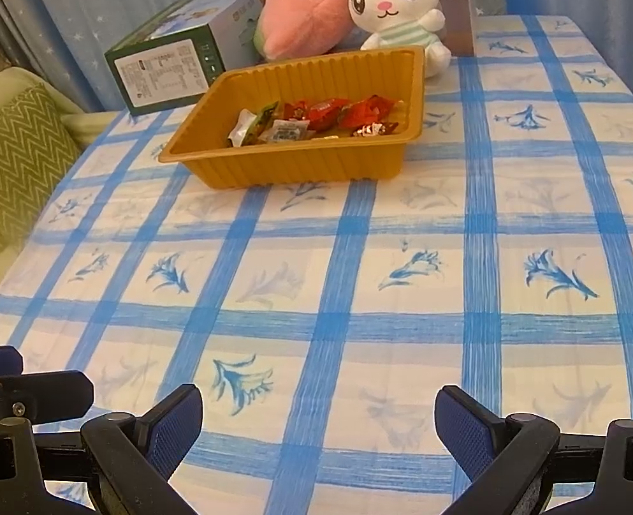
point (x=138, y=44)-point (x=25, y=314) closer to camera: point (x=25, y=314)
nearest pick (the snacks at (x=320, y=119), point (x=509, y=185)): point (x=509, y=185)
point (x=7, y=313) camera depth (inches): 19.1
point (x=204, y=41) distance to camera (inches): 25.0
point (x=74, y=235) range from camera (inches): 21.9
